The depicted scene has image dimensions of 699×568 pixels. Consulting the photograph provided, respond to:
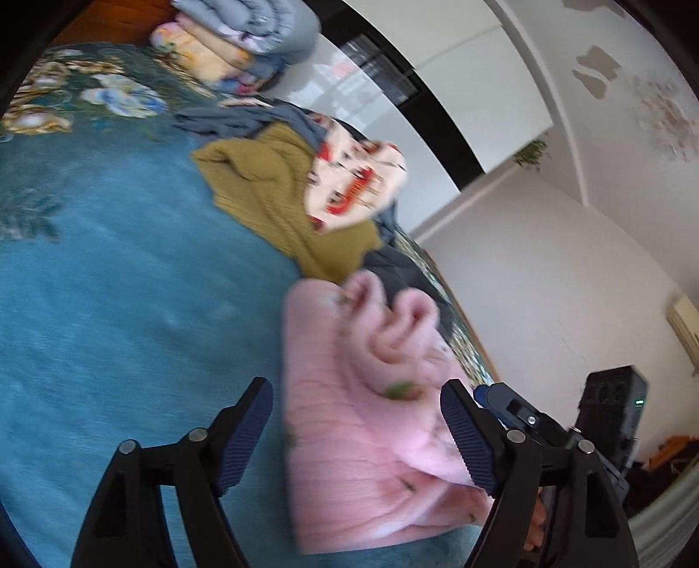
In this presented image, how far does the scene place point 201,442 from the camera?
6.6 cm

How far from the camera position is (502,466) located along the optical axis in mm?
61

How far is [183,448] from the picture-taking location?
6.1 centimetres

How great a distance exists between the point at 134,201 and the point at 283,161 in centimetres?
23.6

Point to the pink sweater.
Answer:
[371,441]

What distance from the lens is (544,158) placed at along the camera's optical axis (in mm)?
1972

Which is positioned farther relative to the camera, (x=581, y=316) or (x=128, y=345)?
(x=581, y=316)

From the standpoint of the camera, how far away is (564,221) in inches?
90.14

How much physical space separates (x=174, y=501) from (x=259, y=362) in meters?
0.13

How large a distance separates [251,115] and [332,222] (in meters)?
0.26

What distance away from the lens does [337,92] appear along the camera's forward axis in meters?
1.30

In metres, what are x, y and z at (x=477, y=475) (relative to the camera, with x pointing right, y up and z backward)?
(0.041, -0.056, -0.069)

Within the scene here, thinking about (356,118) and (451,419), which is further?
(356,118)

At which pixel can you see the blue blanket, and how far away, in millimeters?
(131, 306), 140 millimeters

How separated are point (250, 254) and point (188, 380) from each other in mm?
165

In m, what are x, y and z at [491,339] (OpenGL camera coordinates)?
(1.424, -0.336, -2.511)

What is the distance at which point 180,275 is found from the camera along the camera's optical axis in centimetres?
18.8

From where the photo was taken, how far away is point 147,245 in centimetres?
17.2

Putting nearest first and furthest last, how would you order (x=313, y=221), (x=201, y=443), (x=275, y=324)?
1. (x=201, y=443)
2. (x=275, y=324)
3. (x=313, y=221)
